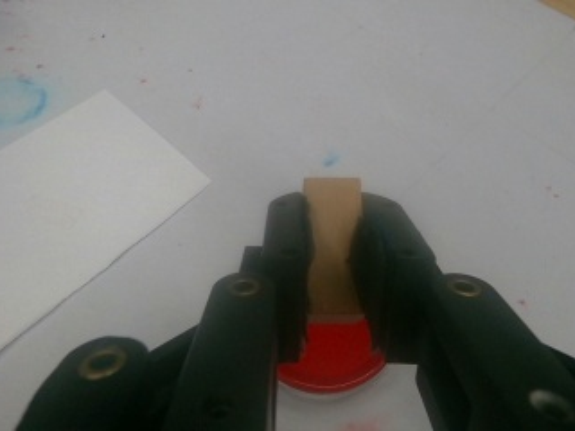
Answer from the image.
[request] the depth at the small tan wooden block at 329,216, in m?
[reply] 0.101
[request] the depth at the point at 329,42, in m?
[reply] 0.295
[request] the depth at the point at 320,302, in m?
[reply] 0.095
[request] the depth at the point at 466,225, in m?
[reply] 0.221
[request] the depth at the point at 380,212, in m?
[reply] 0.095
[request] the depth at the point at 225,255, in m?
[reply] 0.205
